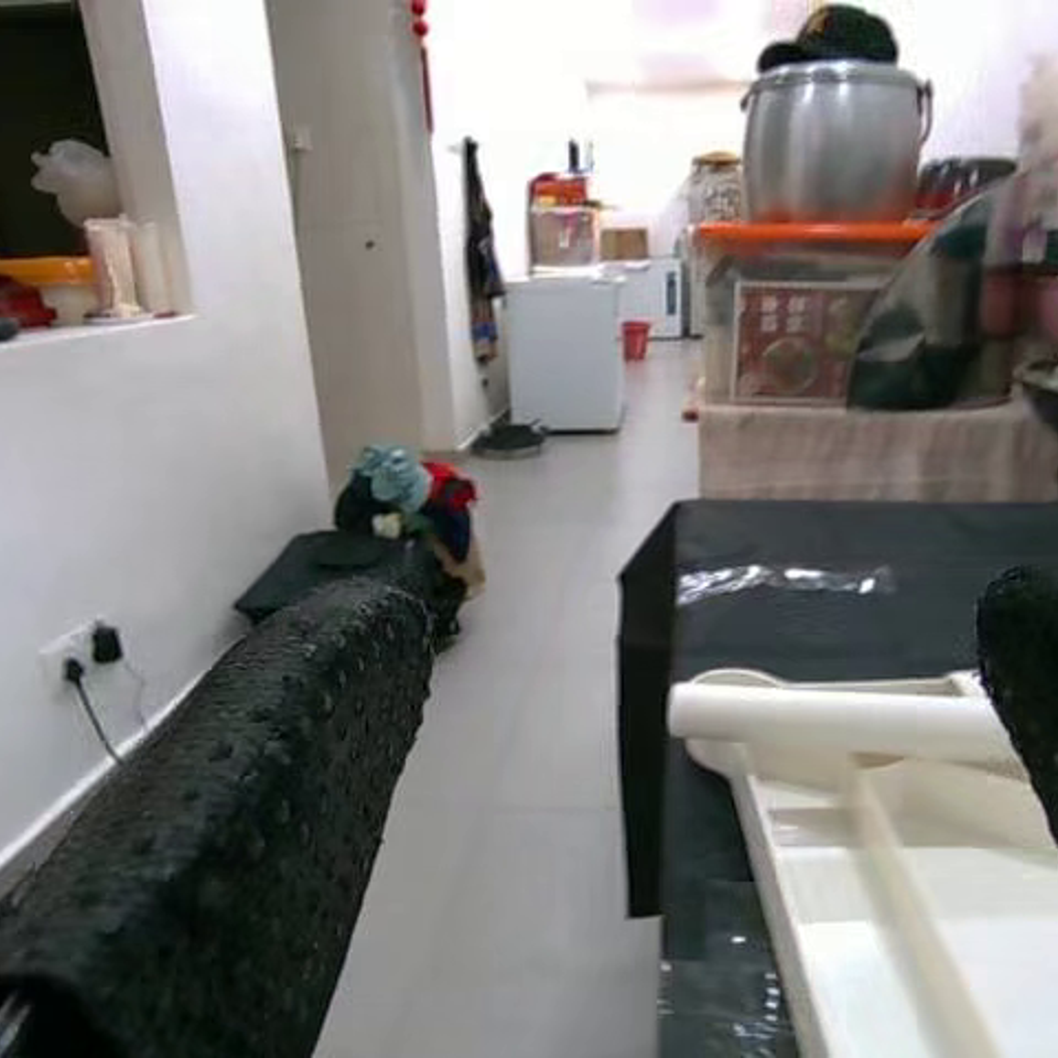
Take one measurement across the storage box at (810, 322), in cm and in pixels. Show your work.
Actual size ~ 24.9 cm
Endpoints: (809, 226), (811, 403)
Apparent size = sqrt((811 - 809)**2 + (403 - 226)**2) = 177 px
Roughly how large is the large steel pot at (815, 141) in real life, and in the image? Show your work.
Actual size ~ 25.5 cm
Endpoints: (746, 141), (924, 141)
Apparent size = 924 - 746 = 178 px
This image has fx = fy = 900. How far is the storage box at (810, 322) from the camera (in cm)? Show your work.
Distance = focal length * actual size / apparent size = 900 * 24.9 / 177 = 126.6 cm
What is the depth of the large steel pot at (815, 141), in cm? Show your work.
Distance = focal length * actual size / apparent size = 900 * 25.5 / 178 = 128.9 cm
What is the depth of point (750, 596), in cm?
63.9
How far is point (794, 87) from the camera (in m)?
1.25
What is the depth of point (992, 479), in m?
1.28
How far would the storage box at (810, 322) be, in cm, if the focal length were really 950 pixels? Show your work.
Distance = focal length * actual size / apparent size = 950 * 24.9 / 177 = 133.6 cm
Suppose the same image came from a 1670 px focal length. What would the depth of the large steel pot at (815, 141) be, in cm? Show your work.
Distance = focal length * actual size / apparent size = 1670 * 25.5 / 178 = 239.2 cm
